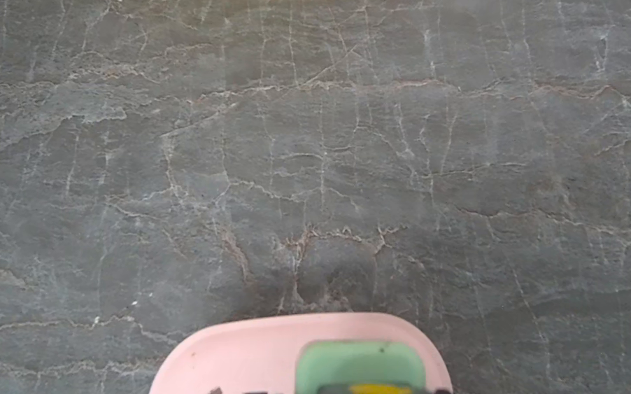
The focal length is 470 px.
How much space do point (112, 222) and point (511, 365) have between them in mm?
166

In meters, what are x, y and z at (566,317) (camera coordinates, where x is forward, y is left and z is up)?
(0.170, -0.092, -0.041)

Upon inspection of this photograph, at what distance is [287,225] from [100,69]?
0.12 metres

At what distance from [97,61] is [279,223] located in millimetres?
118

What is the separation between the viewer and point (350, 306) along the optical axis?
18.2 cm

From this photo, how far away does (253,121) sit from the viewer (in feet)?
0.69

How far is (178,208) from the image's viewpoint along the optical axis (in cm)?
20.3

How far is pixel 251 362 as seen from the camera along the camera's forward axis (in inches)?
5.95

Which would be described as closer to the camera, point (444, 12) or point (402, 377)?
point (402, 377)

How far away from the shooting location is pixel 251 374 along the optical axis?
0.489 feet

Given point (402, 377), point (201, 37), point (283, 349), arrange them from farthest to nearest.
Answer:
point (201, 37)
point (283, 349)
point (402, 377)

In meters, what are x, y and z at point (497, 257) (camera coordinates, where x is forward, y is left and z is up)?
(0.179, -0.071, -0.021)

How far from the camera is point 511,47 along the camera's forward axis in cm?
20.1

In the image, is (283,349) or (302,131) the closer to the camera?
(283,349)

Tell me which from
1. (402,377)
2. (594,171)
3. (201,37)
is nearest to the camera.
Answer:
(402,377)

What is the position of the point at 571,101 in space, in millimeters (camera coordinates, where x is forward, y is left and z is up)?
(191, -109, 38)

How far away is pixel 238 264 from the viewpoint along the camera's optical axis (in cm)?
19.3

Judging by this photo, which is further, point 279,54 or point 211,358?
point 279,54

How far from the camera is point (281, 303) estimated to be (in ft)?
0.61

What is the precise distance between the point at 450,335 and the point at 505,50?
4.59 inches

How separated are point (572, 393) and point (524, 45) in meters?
0.13

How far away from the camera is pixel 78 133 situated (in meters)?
0.22

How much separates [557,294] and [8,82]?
0.847 ft
